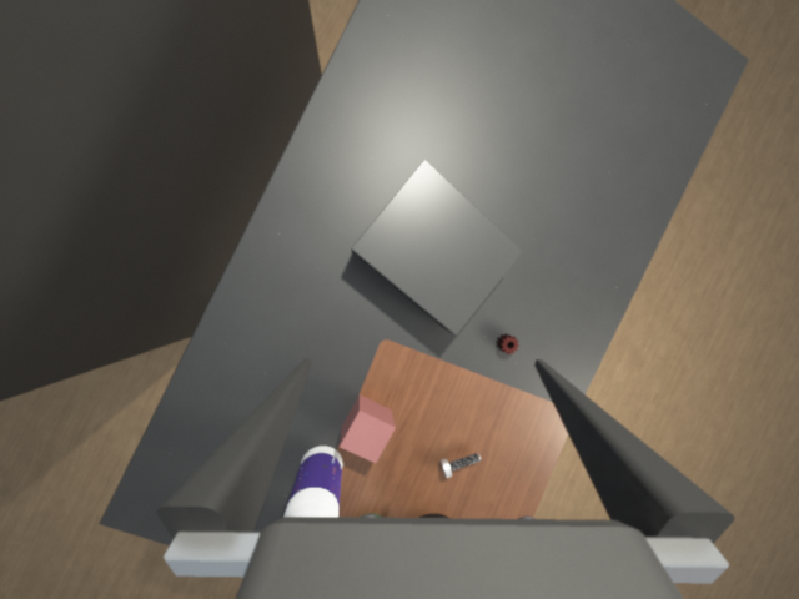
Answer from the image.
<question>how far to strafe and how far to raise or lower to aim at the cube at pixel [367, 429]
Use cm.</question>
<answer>Translate 5.1 cm left and 20.3 cm down.</answer>
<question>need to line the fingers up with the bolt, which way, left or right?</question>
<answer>My answer: right.</answer>
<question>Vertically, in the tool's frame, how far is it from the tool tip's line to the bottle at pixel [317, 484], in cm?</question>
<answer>23.1 cm down in the tool frame.</answer>
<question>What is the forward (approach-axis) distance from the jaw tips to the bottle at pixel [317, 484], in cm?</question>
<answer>Around 8.0 cm to go.</answer>
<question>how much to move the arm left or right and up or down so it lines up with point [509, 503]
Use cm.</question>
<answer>Shift it 15.2 cm right and 37.6 cm down.</answer>
